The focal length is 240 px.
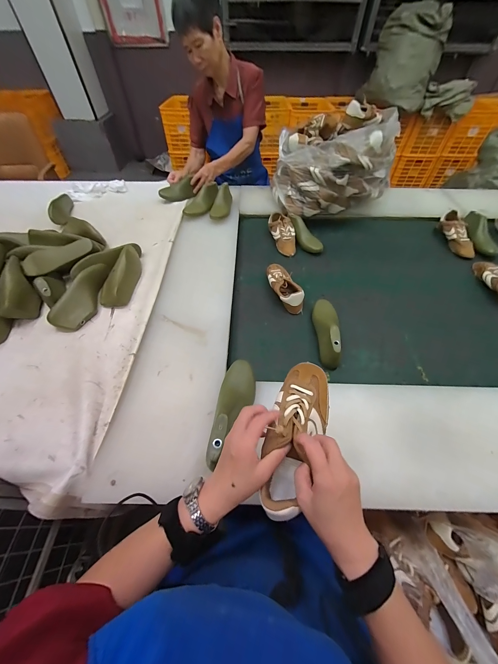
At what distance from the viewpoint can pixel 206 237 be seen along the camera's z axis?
0.987 m

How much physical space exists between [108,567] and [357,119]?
1.388m

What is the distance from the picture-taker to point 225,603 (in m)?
0.221

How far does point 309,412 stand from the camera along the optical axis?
0.366 m

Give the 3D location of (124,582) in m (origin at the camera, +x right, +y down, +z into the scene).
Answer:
(-0.137, 0.278, 0.270)

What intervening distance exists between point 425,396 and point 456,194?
3.968 feet

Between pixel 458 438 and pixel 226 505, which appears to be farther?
pixel 458 438

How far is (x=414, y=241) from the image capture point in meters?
1.043

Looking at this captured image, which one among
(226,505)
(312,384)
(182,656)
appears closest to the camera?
(182,656)

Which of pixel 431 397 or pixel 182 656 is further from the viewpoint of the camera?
pixel 431 397

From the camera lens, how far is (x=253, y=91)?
1132 millimetres

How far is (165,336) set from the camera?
66.6cm

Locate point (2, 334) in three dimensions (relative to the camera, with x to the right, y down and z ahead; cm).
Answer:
(-67.3, 0.6, 66.5)

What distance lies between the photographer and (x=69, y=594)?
0.248m

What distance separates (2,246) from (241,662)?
3.593ft

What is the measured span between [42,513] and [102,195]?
1276 millimetres

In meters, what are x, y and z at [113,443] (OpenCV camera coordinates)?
(-0.282, 0.232, 0.506)

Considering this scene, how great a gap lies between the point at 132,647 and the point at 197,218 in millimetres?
1146

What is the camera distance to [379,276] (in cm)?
88.0

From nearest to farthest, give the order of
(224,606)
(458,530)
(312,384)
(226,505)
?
(224,606) → (226,505) → (312,384) → (458,530)

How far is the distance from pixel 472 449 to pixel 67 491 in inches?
31.21

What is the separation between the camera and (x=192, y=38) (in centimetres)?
97.2

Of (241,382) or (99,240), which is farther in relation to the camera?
(99,240)
